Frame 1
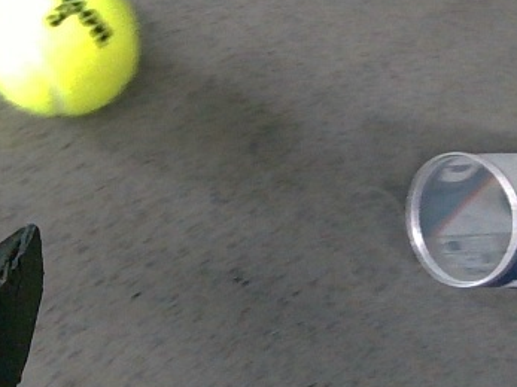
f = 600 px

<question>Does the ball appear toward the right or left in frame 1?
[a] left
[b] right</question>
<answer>a</answer>
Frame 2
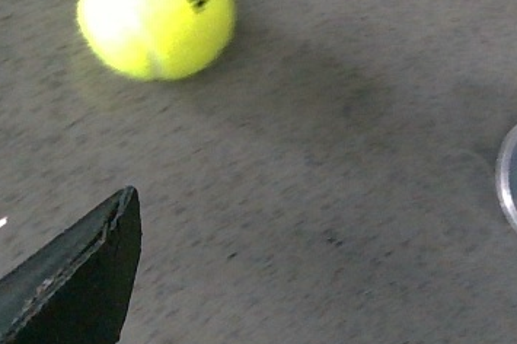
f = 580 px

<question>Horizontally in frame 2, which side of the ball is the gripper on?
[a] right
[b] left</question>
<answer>a</answer>
